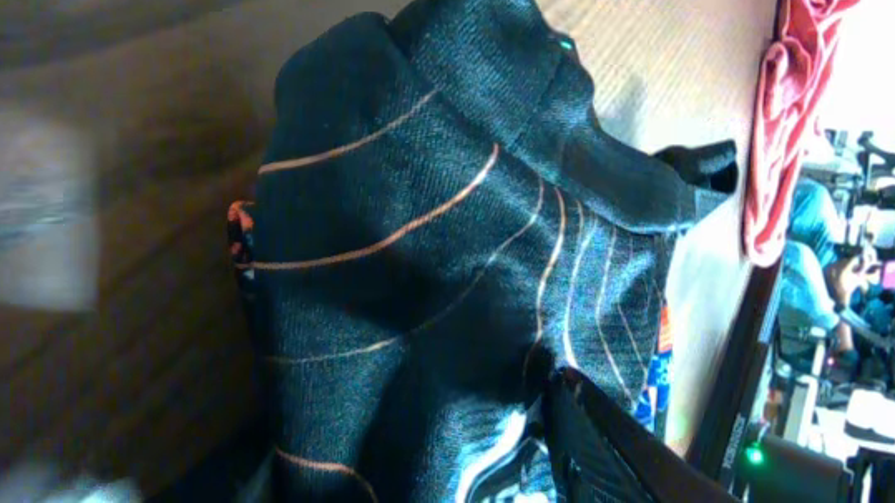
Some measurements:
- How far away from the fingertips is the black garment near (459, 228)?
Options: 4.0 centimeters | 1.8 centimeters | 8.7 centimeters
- 4.0 centimeters
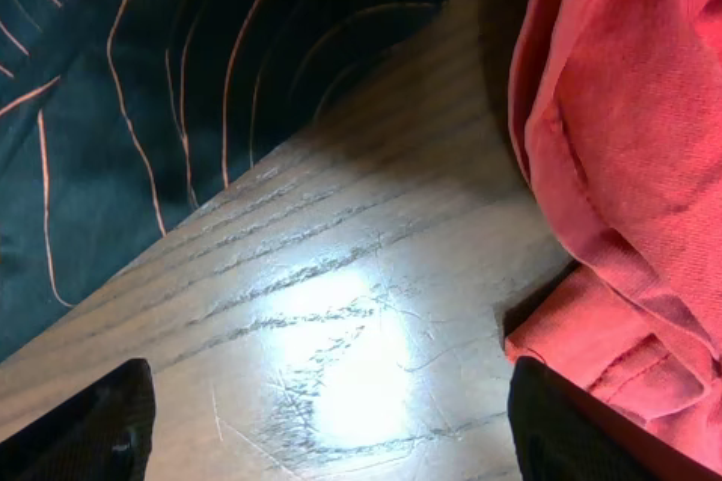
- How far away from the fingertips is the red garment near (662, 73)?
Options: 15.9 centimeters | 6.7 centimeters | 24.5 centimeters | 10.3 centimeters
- 10.3 centimeters
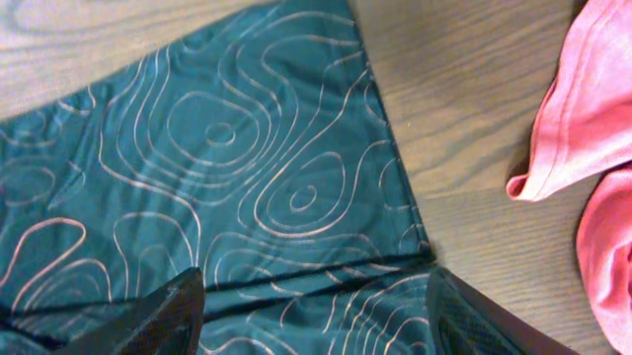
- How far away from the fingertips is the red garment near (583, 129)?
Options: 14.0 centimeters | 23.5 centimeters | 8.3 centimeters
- 23.5 centimeters
